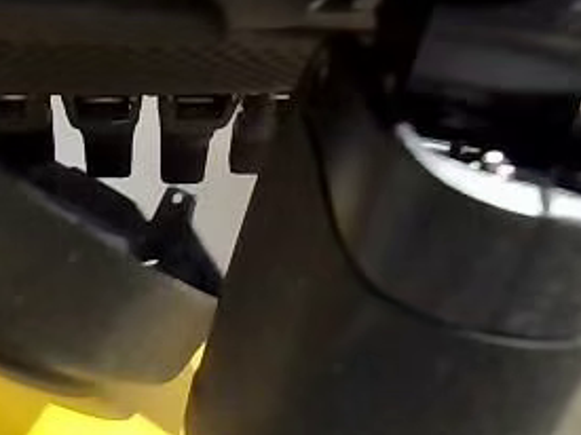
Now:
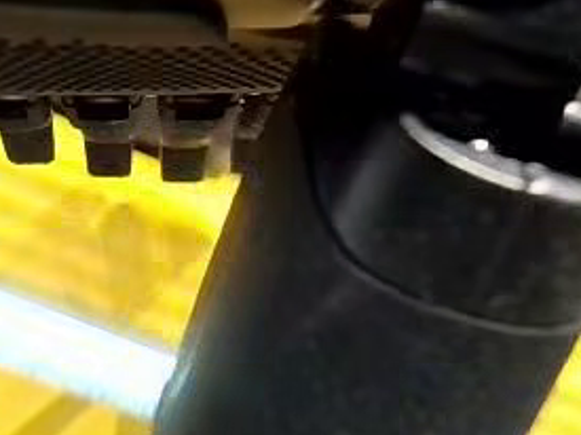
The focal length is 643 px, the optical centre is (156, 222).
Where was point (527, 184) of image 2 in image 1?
moved
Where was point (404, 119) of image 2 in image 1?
on the gripper
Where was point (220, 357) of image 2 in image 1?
on the gripper
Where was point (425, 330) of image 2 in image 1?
on the gripper
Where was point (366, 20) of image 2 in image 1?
on the gripper
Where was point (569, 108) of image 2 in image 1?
on the gripper
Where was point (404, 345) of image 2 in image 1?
on the gripper
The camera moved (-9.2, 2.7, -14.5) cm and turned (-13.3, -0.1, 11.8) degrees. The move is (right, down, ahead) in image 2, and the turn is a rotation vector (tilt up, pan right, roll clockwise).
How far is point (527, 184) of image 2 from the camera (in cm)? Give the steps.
Match in image 1: it moved, so can't triangulate
Depth ≈ 4.8 cm
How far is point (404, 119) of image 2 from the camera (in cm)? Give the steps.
Match in image 1: it moves with the camera, so can't triangulate
Depth ≈ 5.0 cm
